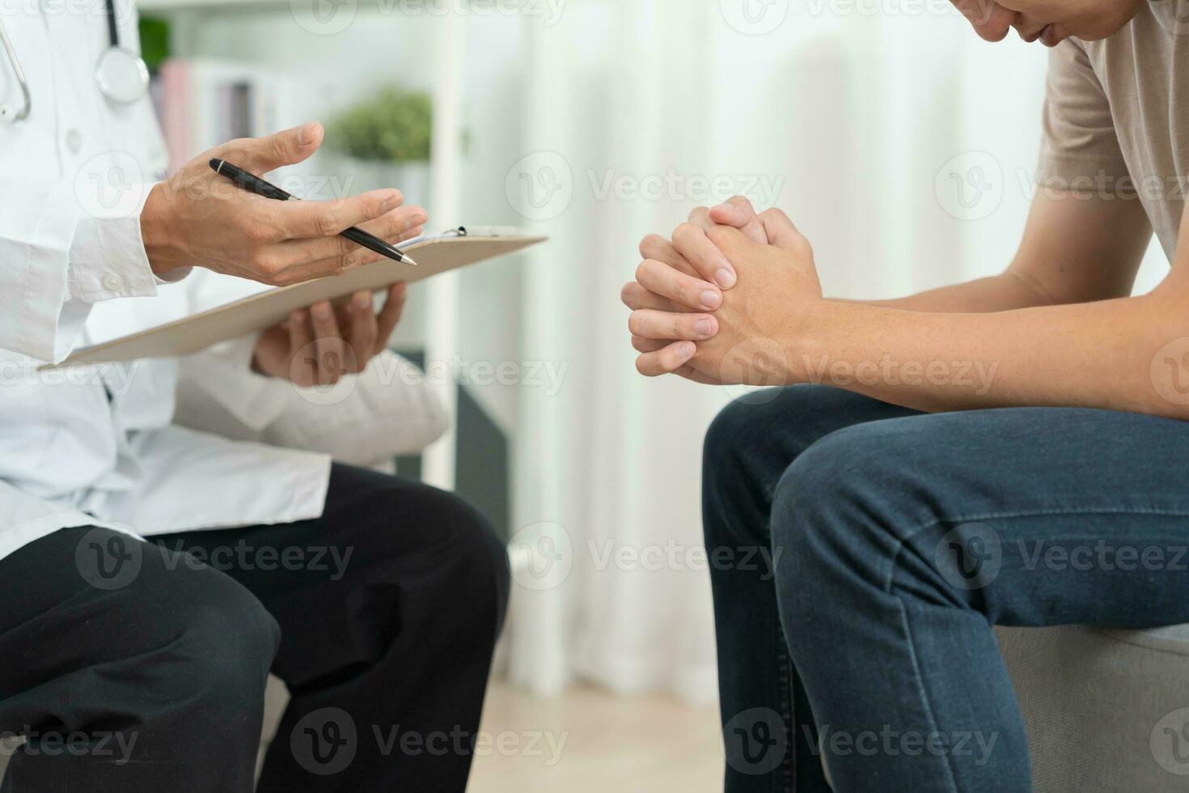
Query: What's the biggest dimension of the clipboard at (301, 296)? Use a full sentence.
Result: The longest visible dimension of the clipboard at (301, 296) is 13 inches.
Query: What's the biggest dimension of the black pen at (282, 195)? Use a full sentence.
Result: The longest visible dimension of the black pen at (282, 195) is 5 inches.
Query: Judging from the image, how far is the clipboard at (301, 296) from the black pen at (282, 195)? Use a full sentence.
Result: A string stretched from the clipboard at (301, 296) to the black pen at (282, 195) would measure 6 inches.
